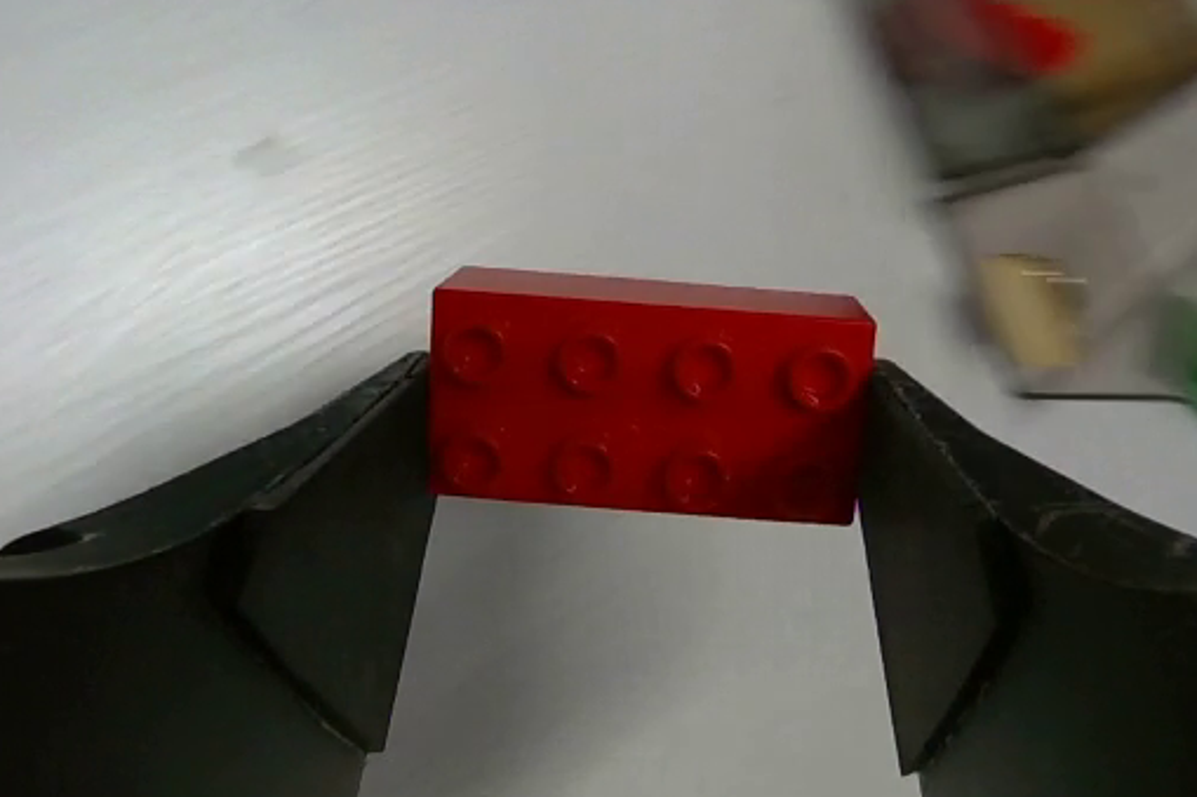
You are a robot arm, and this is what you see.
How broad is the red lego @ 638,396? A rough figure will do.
3 cm

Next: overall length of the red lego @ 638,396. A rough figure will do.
6 cm

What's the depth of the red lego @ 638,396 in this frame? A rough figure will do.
13 cm

